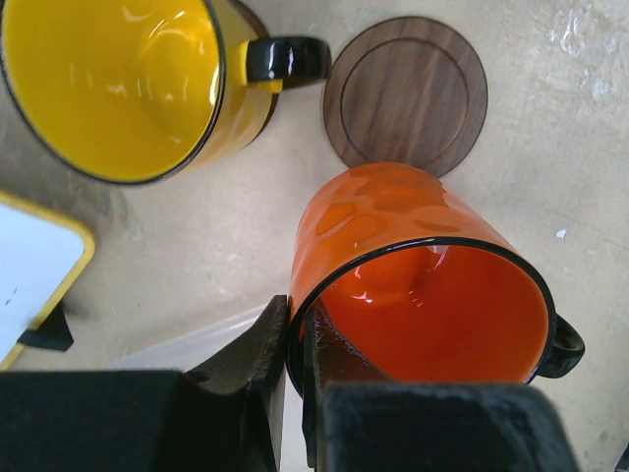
Which is at a greater distance from the camera, the point at 521,171 or the point at 133,240?
Answer: It's the point at 133,240.
how far away is the point at 562,292 from the camera in this shot
Answer: 24.3 cm.
Report the depth value at the point at 319,265.
Answer: 12.0 cm.
Identify whichever of the point at 132,40 and the point at 346,219 lies farther from the camera.
Answer: That would be the point at 132,40.
How far away does the point at 90,28 sit from the point where this was shot?
Answer: About 16.9 cm.
